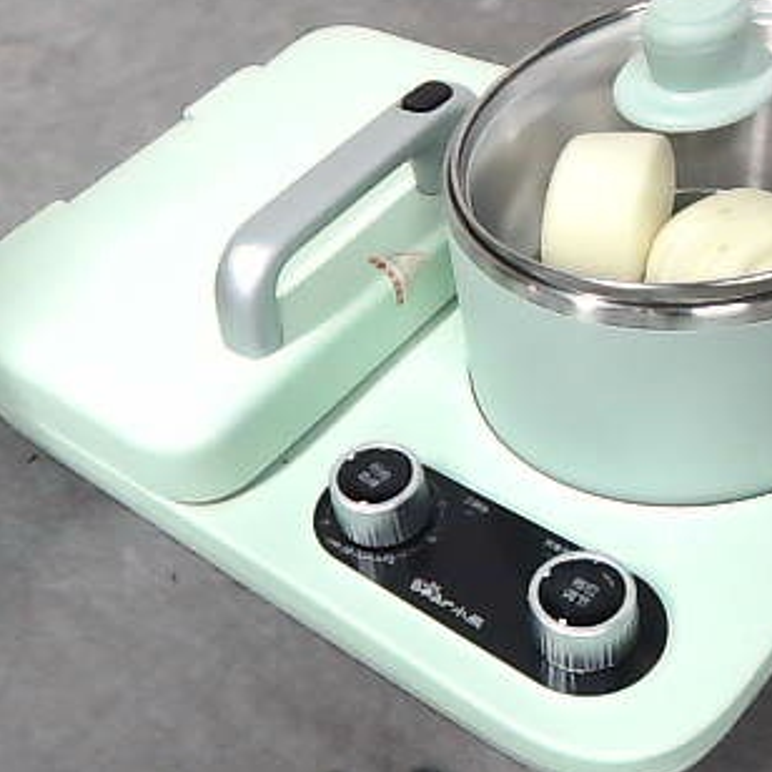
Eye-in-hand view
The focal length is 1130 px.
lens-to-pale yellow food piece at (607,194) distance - 38.2 centimeters
